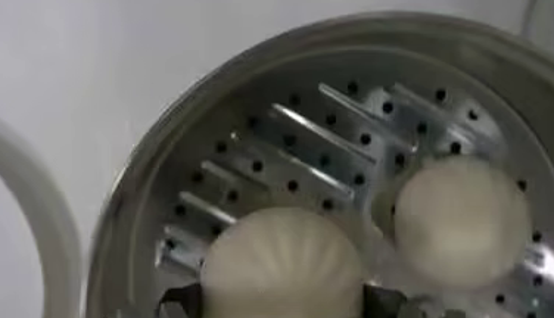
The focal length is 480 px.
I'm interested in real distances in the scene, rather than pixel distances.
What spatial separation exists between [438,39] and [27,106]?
353mm

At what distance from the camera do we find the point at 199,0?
1.412 feet

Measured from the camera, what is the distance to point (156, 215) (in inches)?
11.62

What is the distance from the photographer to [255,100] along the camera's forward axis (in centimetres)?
29.2

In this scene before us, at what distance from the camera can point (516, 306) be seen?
0.31 m

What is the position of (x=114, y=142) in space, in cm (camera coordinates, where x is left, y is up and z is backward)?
(14.8, 1.5, -43.4)

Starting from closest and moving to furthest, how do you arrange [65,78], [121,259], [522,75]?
[522,75], [121,259], [65,78]

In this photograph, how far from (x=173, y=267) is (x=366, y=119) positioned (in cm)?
15.1

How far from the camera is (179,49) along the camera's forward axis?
432 millimetres

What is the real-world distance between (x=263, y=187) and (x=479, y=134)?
0.14 metres

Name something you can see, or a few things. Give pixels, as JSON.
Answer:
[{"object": "baozi", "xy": [283, 270]}]

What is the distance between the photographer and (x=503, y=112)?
0.30 meters

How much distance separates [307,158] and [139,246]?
0.12 m

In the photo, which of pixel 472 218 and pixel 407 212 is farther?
pixel 407 212

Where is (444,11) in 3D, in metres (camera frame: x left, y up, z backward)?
(-0.150, 0.132, -0.445)

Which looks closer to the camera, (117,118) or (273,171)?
(273,171)

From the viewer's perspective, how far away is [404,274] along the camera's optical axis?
30.7cm

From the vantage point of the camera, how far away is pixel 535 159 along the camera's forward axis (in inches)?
11.80
